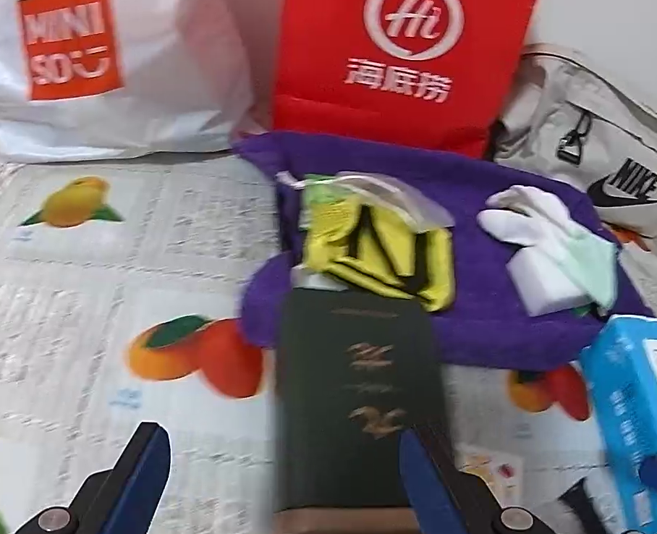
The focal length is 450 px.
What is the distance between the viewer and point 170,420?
21.6 centimetres

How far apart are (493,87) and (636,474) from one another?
1.169 ft

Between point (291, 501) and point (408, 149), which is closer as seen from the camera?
point (291, 501)

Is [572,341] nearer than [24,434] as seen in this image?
No

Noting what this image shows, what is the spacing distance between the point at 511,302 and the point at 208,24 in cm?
32.2

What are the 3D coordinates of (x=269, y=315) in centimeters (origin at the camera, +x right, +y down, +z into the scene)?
(-3.3, 2.7, 24.4)

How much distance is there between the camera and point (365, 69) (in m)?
0.382

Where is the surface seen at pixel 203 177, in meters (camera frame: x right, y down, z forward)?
(-0.106, -0.079, 0.370)

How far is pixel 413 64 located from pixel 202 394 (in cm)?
33.3

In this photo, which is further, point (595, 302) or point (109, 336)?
point (595, 302)

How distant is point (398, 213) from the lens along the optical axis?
0.290 m

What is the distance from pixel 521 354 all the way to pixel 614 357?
77mm

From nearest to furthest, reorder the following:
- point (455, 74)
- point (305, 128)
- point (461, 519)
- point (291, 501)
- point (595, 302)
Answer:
point (461, 519) → point (291, 501) → point (595, 302) → point (455, 74) → point (305, 128)

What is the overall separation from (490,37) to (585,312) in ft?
0.855

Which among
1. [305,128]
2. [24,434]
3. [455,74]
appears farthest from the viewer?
[305,128]

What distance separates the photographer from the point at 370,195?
29.9cm

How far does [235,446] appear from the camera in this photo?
21.5cm

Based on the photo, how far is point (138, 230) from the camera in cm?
31.0

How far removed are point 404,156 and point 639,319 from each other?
0.817 ft

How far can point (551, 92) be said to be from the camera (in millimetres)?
414

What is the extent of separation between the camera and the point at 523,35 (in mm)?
357

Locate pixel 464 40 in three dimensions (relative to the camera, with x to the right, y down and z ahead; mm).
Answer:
(128, -211, 360)

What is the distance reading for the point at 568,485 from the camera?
9.29 inches
